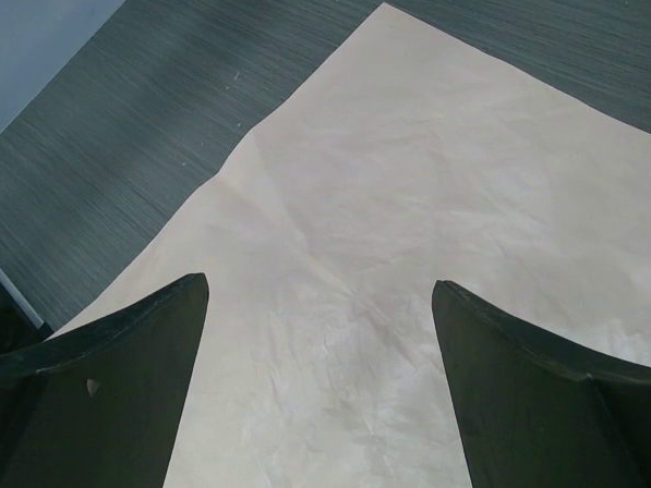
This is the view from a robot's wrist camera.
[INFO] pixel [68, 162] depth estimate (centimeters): 50.0
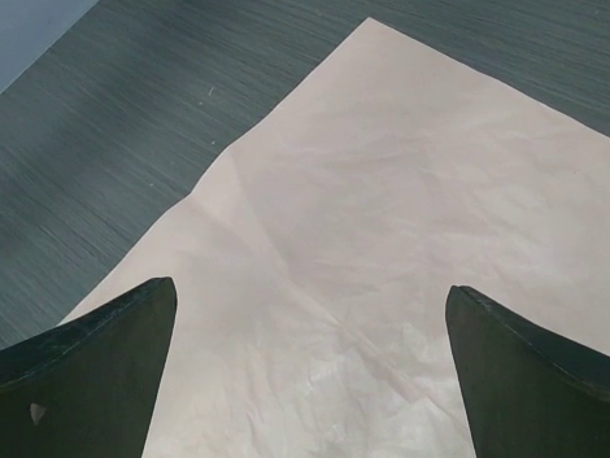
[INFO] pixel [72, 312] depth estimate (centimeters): 45.6
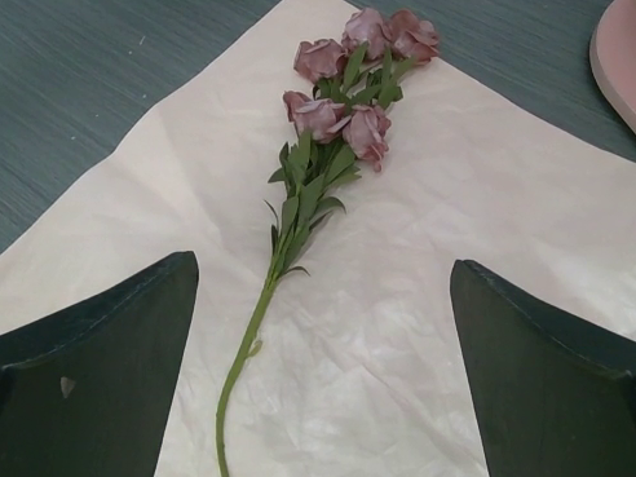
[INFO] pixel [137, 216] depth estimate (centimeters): 41.7
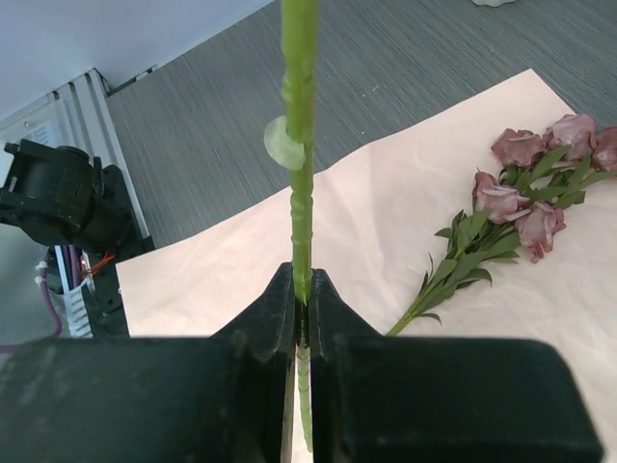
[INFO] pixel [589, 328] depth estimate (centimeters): 32.1
